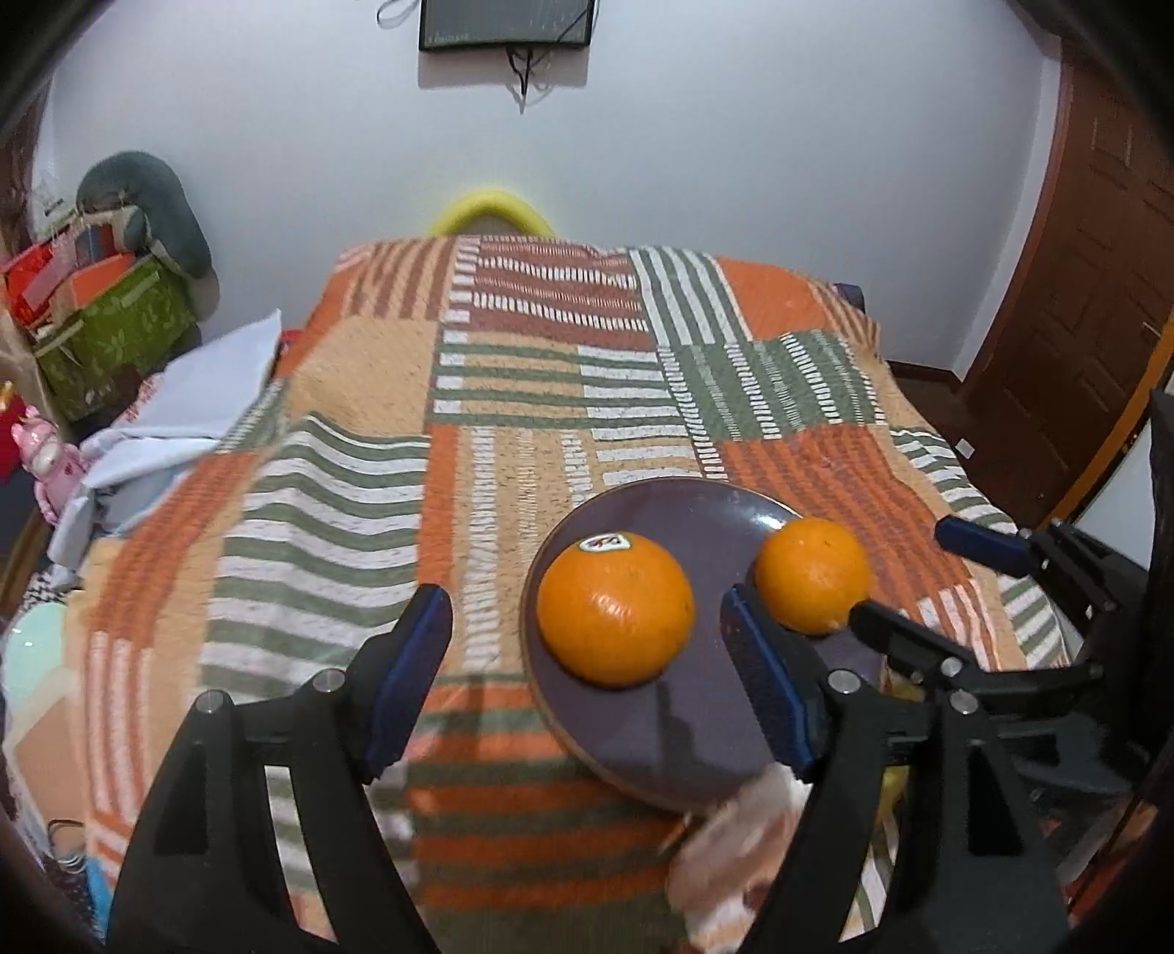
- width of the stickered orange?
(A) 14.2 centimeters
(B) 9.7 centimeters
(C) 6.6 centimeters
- (C)
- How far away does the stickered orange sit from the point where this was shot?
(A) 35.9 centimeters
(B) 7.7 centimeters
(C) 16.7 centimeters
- (C)
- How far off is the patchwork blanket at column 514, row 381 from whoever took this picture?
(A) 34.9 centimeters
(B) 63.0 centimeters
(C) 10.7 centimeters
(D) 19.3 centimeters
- (A)
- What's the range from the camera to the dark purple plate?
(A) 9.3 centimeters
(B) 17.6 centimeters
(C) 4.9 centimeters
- (B)
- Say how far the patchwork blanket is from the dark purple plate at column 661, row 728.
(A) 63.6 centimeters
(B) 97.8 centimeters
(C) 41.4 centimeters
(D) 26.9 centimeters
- (D)
